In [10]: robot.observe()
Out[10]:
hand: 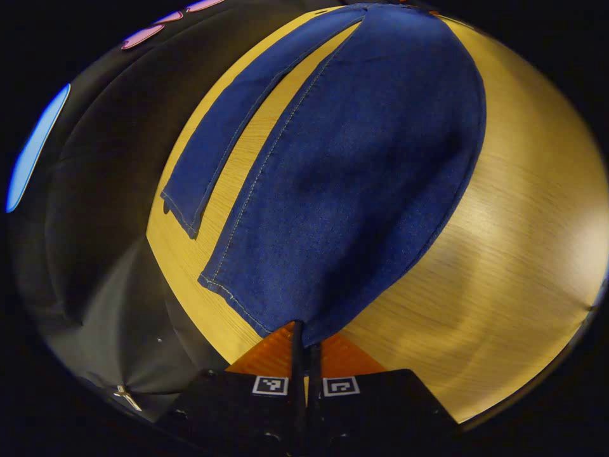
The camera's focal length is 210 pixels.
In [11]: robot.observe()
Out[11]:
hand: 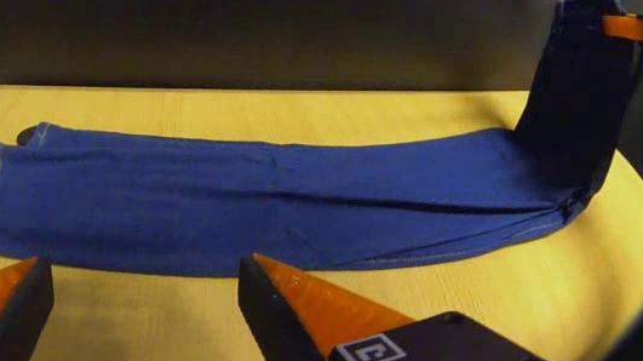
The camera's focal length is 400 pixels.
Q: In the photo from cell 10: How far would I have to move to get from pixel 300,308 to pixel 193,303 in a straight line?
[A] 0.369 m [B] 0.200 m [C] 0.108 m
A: [B]
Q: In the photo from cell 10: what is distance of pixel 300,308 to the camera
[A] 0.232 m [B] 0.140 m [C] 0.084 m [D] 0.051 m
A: [B]
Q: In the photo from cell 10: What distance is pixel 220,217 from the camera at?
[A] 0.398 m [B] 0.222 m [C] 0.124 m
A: [B]
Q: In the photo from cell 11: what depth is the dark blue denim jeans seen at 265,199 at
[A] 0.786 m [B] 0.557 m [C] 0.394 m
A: [C]
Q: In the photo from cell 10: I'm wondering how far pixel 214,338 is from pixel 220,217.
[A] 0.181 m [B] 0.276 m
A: [A]
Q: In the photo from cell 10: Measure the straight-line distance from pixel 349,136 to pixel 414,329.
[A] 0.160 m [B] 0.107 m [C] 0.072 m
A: [A]
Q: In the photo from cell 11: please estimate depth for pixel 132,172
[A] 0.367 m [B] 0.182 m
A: [A]
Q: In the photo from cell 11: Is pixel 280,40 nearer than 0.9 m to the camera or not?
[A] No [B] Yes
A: [B]
